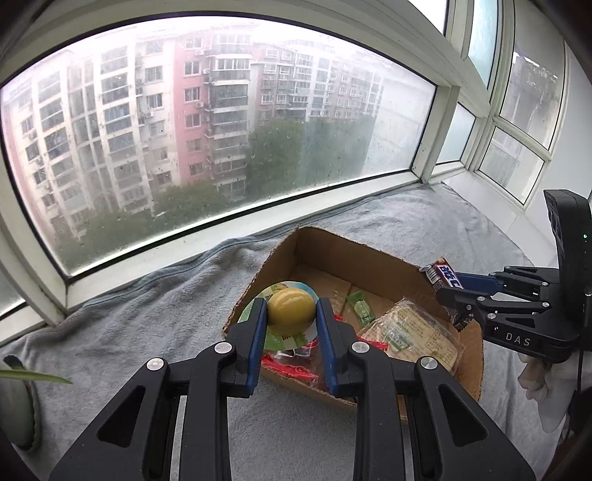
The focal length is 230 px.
The depth of pixel (154, 264) exceeds that of pixel (166, 145) by 4.7 cm.
Relative to the camera, pixel (425, 129) sits at a depth of 49.4 cm.
Pixel (286, 169) lies at roughly 33.9 cm from the camera.
In this photo, of pixel (362, 308) and pixel (265, 240), the one closer to the camera is pixel (362, 308).
